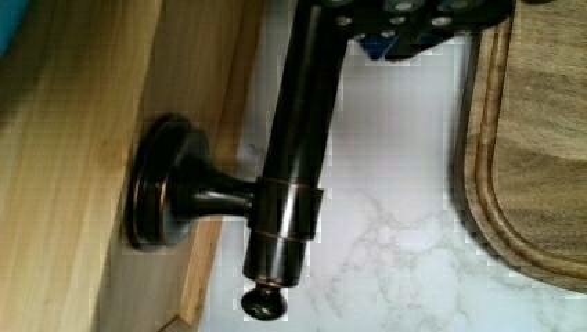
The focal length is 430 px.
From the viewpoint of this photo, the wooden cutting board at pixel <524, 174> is 0.217 metres away.
